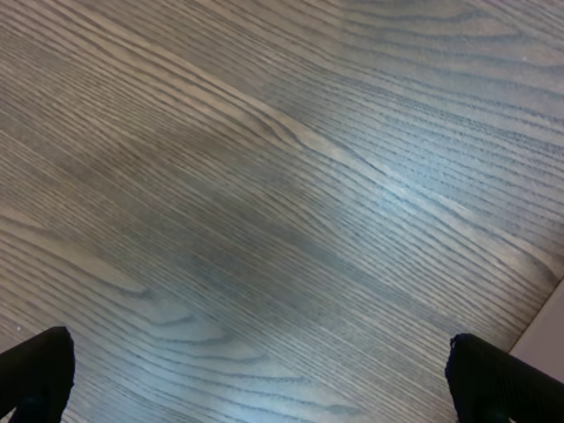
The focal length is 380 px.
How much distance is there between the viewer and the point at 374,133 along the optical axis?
269 millimetres

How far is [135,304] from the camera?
0.285 metres

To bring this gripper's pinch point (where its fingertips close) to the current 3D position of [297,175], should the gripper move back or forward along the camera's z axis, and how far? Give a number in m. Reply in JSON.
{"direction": "forward", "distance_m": 0.178}

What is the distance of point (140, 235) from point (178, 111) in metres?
0.096

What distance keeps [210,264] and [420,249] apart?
0.494 feet

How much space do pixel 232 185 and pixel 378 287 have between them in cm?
12.9

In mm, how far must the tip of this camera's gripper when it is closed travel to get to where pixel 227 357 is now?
208

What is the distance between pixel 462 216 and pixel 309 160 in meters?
0.113

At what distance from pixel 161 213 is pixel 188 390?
138 mm

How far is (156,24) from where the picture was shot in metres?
0.270

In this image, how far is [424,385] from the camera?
28.0 cm

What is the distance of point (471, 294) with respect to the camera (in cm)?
27.4

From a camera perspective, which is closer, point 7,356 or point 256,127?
point 7,356

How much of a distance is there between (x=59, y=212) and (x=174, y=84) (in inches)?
5.16

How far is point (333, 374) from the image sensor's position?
28.3 cm

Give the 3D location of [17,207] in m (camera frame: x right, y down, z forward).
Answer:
(-0.205, -0.003, 0.284)

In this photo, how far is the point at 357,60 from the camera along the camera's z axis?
0.266m

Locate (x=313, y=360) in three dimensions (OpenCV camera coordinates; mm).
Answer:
(23, 110, 283)

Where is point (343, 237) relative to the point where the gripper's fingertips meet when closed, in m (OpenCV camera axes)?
(0.049, -0.015, 0.180)

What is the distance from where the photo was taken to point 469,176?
268mm

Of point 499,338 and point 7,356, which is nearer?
point 7,356

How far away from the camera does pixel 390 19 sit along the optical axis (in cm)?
26.3

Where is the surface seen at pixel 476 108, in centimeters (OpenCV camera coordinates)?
(13.2, -7.0, 26.5)

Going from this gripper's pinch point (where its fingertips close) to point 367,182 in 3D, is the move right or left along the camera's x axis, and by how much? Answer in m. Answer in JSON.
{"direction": "right", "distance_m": 0.065}

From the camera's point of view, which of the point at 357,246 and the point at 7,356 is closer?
the point at 7,356
